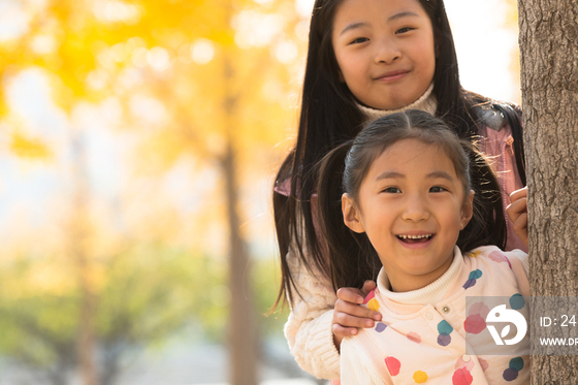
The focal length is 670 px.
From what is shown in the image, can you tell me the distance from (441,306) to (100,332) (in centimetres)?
2050

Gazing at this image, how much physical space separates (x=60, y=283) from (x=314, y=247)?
1163 cm

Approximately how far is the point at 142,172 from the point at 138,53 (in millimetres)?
3932

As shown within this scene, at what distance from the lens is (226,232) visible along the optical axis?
8.60 metres

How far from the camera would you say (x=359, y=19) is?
7.05 ft

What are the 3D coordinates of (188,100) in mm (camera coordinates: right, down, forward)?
(-1167, -1067, 7745)

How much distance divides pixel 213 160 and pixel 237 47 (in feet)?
5.28

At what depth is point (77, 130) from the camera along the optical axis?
42.5ft

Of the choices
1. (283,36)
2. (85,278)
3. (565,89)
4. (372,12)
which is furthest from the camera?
(85,278)

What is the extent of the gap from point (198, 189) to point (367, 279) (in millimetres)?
7009

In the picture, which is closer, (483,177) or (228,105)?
(483,177)

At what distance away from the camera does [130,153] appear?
9.12m

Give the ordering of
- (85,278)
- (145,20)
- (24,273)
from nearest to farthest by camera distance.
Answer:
(145,20), (85,278), (24,273)

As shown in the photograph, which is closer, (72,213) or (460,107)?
(460,107)

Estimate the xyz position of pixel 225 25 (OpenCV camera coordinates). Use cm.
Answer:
(-63, -165, 655)

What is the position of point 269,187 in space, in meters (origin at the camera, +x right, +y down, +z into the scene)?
(-0.08, -0.02, 2.65)

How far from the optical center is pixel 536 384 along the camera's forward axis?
1449mm

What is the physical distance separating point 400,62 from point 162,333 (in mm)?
20598

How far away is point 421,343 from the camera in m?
1.70

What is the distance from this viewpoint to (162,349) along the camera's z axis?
22.9 m

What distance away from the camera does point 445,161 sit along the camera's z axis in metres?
1.71

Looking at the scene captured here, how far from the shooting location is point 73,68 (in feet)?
16.4

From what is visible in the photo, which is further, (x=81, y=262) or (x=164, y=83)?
(x=81, y=262)
